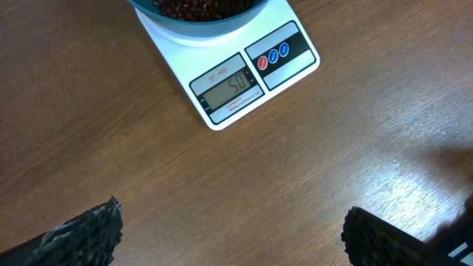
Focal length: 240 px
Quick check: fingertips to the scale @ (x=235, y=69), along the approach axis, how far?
20.2 cm
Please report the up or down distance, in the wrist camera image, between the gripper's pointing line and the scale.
up: 1.9 cm
